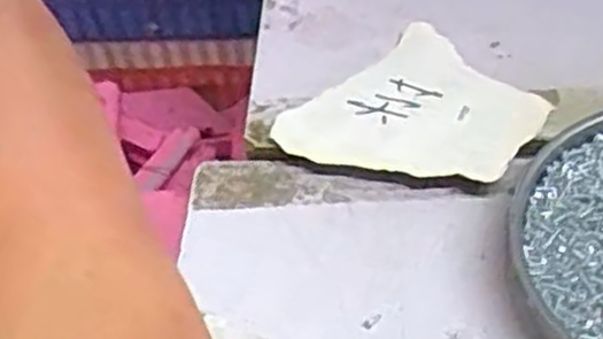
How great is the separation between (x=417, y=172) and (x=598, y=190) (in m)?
0.071

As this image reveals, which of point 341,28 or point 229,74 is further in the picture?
point 229,74

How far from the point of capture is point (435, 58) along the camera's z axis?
1.290ft

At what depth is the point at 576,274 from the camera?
0.302m

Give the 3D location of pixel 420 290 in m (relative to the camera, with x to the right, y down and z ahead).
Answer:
(0.044, 0.044, 0.314)

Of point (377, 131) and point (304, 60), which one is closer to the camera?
point (377, 131)

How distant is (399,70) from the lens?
1.272 feet

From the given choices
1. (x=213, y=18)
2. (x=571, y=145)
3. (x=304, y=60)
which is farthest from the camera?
(x=213, y=18)

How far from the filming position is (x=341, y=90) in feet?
1.251

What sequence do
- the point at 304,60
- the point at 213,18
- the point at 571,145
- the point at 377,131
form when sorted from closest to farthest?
1. the point at 571,145
2. the point at 377,131
3. the point at 304,60
4. the point at 213,18

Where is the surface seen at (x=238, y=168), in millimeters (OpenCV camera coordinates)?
(-26, 0, 367)

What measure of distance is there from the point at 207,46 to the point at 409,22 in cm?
95.8

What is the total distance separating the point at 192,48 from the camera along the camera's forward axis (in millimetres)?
1353

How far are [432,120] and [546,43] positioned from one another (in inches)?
3.37

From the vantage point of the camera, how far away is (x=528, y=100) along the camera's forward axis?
36.5 cm

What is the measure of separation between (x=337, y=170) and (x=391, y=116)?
0.114ft

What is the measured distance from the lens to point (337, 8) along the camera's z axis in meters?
0.438

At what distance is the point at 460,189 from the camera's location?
1.128 feet

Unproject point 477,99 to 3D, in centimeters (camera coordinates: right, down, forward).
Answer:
(7.5, -3.0, 36.7)

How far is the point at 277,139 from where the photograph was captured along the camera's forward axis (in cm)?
36.2

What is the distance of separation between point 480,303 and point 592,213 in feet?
0.181

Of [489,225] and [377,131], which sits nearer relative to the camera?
[489,225]
